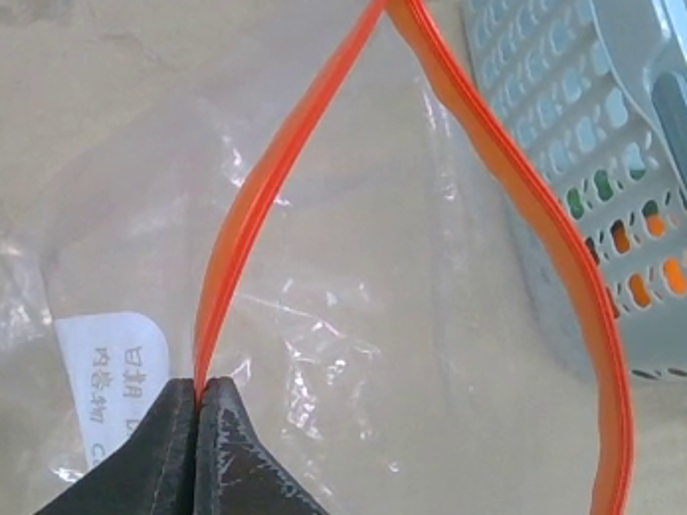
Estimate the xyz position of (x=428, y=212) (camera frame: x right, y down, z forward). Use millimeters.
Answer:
(42, -23, 404)

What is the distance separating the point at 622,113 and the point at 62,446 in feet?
0.855

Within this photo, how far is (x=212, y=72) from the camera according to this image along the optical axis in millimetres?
396

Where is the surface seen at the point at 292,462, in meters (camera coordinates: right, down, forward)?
(-0.024, 0.094, 0.351)

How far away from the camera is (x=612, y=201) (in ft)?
0.972

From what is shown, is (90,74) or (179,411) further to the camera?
(90,74)

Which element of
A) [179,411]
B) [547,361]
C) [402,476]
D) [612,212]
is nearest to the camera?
[179,411]

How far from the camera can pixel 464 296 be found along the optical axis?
0.396 m

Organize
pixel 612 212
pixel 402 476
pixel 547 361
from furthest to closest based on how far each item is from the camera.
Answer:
pixel 547 361 → pixel 402 476 → pixel 612 212

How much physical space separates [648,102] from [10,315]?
0.889 feet

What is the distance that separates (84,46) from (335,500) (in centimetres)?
25.6

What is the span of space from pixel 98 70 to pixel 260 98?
0.084 meters

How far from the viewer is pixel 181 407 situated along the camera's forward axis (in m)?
0.121

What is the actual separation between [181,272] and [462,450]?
0.158 metres

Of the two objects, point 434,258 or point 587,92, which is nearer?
point 587,92

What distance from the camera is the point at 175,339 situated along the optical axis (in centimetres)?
35.2

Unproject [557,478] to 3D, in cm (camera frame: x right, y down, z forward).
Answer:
(10.1, 10.6, 38.2)

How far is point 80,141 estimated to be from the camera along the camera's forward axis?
368mm

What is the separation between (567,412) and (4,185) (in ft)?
0.968

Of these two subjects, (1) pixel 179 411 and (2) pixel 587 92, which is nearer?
(1) pixel 179 411

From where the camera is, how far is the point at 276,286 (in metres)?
0.372

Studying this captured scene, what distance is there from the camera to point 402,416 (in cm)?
37.1

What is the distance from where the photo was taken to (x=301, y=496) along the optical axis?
88 mm
